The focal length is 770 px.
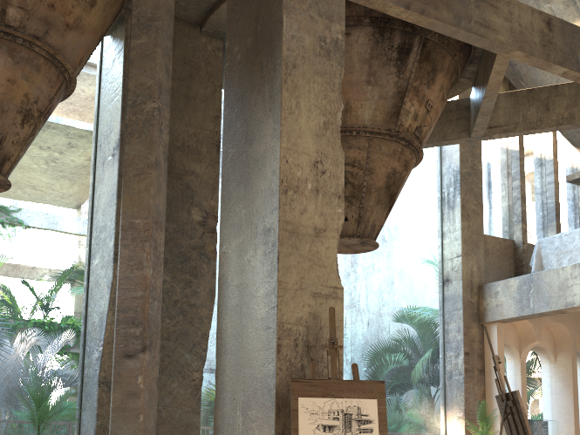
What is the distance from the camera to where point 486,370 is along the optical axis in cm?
1382

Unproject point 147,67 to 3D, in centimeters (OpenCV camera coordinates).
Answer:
(-136, -141, 753)

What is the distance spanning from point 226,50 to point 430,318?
51130mm

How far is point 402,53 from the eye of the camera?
9619mm

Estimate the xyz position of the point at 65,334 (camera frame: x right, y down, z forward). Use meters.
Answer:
(-13.05, 6.76, 43.79)

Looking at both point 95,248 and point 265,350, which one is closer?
point 265,350

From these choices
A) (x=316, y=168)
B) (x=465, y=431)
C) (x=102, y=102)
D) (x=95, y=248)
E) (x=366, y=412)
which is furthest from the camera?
(x=465, y=431)

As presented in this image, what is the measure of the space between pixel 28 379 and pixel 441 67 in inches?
1350

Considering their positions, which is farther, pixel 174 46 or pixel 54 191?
pixel 54 191

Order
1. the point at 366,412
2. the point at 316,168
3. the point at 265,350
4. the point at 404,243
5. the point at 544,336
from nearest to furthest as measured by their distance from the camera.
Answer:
the point at 366,412
the point at 265,350
the point at 316,168
the point at 544,336
the point at 404,243

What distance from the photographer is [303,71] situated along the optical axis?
6568 mm

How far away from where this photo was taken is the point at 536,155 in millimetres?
54144

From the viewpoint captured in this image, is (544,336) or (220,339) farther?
(544,336)

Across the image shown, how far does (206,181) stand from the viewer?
9893 mm

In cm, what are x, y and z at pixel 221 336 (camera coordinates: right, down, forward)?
(-61, 104, 667)

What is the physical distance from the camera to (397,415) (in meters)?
50.6

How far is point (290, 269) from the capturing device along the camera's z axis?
603cm

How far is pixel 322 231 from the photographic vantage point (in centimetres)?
628

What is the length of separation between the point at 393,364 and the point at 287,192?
4973 cm

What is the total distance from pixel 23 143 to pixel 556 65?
635cm

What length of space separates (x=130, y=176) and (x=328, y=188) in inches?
78.6

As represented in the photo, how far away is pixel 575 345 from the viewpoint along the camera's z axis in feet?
48.4

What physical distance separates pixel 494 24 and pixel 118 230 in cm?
501
